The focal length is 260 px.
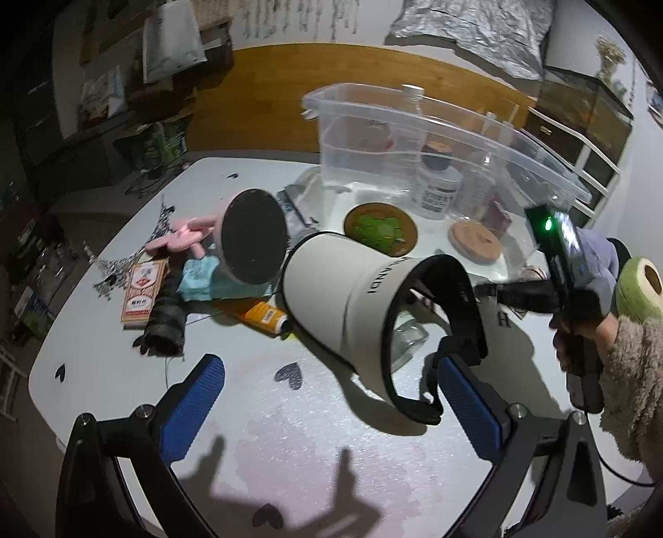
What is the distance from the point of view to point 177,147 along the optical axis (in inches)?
41.07

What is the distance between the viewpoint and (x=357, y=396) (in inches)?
9.23

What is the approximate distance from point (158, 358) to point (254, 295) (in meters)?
0.14

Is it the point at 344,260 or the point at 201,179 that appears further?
the point at 201,179

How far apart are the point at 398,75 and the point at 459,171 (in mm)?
889

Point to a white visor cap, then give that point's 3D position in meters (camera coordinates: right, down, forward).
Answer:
[343, 289], at (0.013, 0.006, 0.234)

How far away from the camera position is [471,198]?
25.3cm

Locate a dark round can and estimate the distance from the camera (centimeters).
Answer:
(252, 236), 23.5 centimeters

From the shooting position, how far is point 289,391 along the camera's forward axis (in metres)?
0.23

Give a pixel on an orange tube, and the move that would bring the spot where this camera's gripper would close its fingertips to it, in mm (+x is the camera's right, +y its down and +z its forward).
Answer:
(265, 316), offset (-68, 0, 134)

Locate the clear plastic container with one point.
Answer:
(414, 137)

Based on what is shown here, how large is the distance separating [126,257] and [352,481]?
0.46m

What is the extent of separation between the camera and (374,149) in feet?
0.78

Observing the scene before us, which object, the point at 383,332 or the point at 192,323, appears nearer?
the point at 383,332

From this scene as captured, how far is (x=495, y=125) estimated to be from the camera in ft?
1.08

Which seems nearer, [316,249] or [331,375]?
[331,375]

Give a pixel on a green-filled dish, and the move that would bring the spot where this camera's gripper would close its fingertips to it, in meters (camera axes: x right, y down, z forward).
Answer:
[379,228], offset (0.063, -0.104, 0.176)

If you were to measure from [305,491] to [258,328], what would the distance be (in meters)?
0.18

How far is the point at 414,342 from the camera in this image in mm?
217

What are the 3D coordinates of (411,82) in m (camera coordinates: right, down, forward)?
(0.331, -0.810, 0.747)

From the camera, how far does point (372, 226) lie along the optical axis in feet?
1.01

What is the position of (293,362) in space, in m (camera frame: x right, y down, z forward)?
(-0.037, 0.082, 0.254)

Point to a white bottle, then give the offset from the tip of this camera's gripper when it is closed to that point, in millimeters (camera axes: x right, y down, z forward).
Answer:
(439,182), offset (123, -149, 120)
